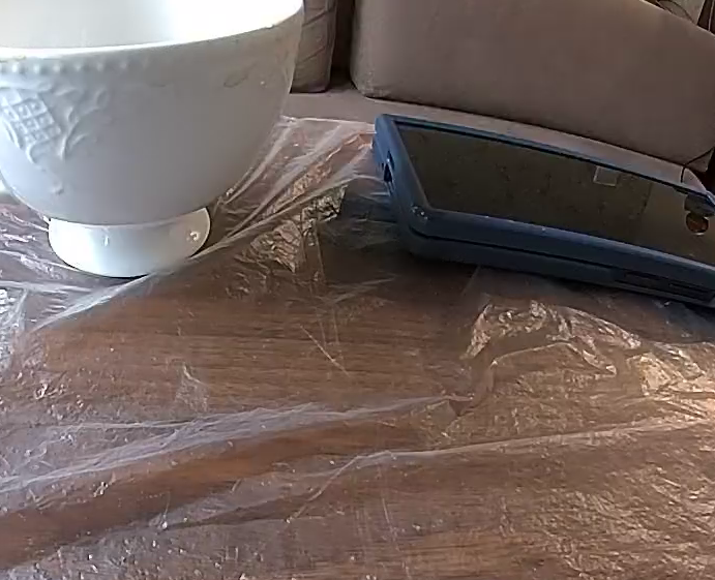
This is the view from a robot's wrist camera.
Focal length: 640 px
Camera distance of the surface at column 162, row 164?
around 12.2 cm
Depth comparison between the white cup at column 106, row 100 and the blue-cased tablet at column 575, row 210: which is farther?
the blue-cased tablet
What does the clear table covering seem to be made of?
It seems to be made of thin, transparent plastic.
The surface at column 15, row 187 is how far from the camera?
around 12.2 cm
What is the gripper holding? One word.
Nothing
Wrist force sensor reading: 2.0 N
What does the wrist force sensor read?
The wrist force sensor reads 2.0 N.
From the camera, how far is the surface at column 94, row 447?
around 11.5 cm
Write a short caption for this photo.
White cup and blue-cased device on a table
